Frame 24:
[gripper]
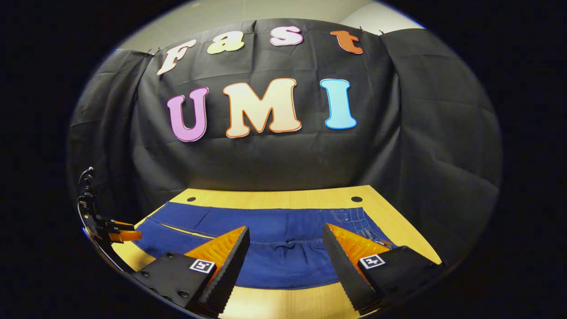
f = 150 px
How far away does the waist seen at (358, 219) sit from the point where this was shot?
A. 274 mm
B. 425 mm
B
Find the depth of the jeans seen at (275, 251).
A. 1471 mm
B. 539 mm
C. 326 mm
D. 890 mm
C
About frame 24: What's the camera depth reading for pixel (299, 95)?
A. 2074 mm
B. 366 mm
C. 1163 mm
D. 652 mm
D
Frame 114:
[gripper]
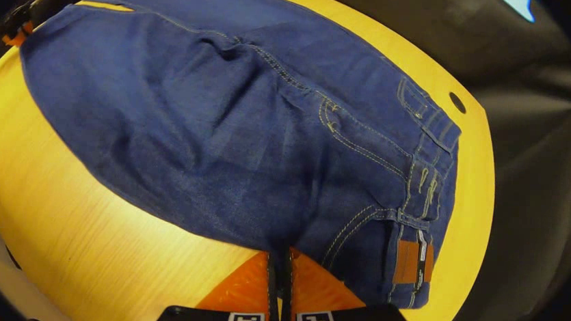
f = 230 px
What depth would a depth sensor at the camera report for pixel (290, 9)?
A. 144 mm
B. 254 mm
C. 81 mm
B
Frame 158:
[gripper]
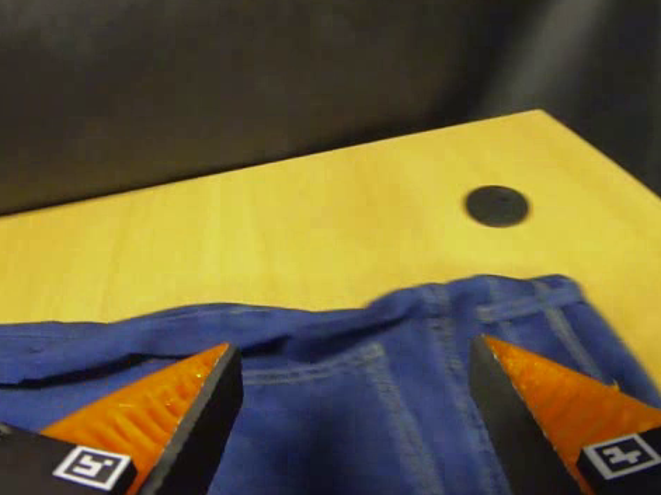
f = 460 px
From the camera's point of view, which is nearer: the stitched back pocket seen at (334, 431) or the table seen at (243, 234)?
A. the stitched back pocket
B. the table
A
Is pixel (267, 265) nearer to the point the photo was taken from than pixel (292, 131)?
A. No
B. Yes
B
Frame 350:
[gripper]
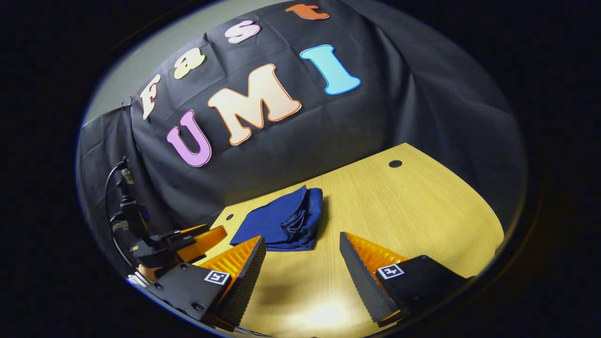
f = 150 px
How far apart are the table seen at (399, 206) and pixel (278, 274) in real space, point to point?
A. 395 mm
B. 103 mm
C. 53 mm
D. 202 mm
A
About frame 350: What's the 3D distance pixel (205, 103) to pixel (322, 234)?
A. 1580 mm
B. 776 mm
B
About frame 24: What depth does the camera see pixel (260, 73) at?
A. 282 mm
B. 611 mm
B
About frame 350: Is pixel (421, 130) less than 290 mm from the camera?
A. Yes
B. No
B
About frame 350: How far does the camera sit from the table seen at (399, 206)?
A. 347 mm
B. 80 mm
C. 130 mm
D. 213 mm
A
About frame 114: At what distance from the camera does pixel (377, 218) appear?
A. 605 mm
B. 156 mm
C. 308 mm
B
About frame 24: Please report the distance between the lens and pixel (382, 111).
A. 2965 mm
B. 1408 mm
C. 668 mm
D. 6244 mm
C
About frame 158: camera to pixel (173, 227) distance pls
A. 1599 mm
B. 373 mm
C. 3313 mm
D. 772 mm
B
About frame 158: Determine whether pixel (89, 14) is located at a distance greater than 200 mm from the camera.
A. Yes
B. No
A
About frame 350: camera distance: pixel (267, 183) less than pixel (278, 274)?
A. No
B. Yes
A
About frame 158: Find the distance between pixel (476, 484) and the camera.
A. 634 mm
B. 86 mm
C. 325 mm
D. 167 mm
D
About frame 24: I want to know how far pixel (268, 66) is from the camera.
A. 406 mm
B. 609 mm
B
